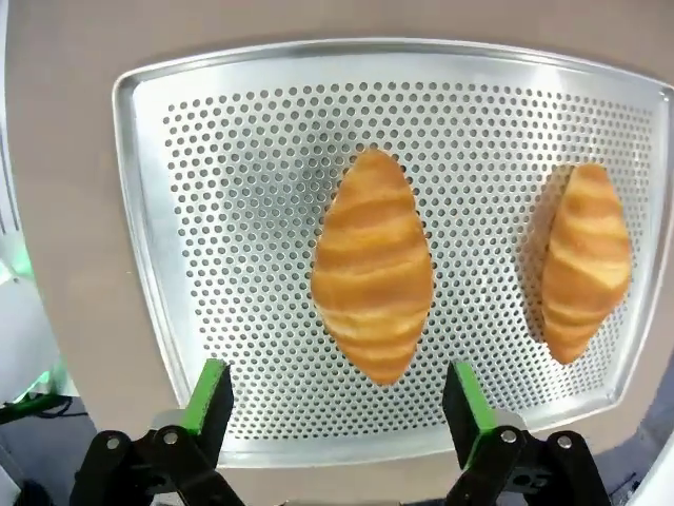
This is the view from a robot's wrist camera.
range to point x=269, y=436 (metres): 0.287
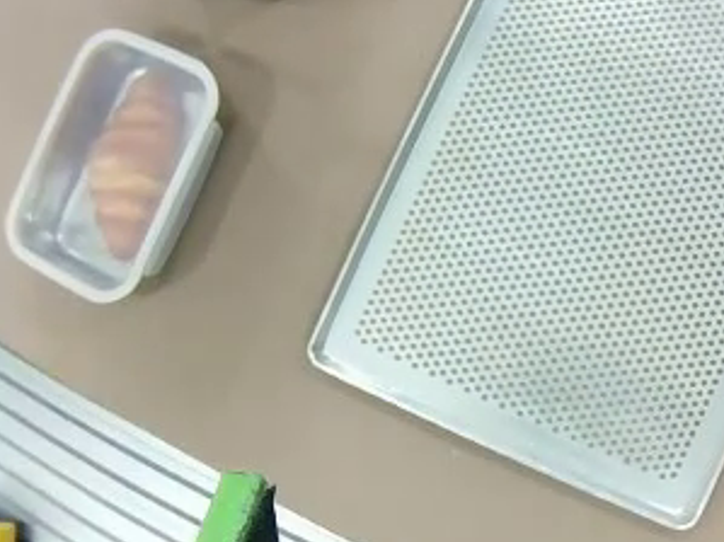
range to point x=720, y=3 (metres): 0.605
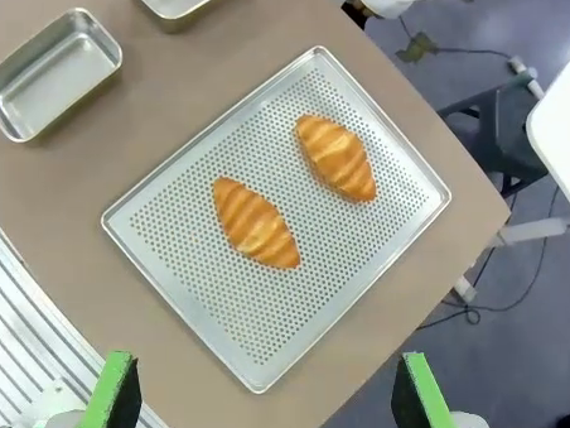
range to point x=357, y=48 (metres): 0.681
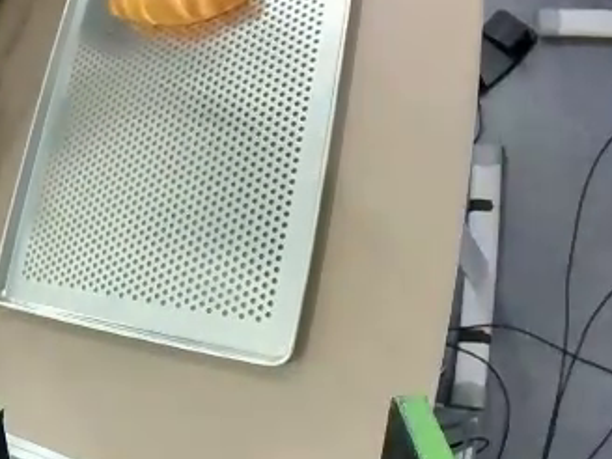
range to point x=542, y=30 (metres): 1.362
